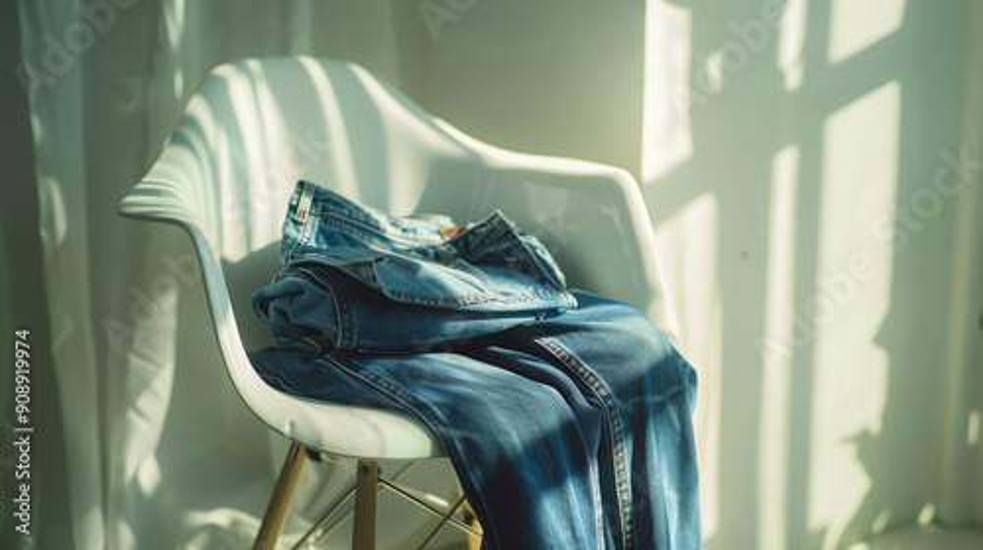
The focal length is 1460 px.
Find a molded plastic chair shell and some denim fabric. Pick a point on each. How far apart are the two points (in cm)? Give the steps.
Molded plastic chair shell: pixel (376, 171), depth ≈ 181.7 cm
Denim fabric: pixel (402, 279), depth ≈ 152.2 cm
Difference across the image ≈ 14.2 cm
Depth difference = 181.7 − 152.2 = 29.5 cm
Total distance = √(difference across the image² + depth difference²) = √(14.2² + 29.5²) = 32.7 cm
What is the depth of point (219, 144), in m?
1.67
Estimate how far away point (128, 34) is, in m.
1.77
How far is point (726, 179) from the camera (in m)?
2.00
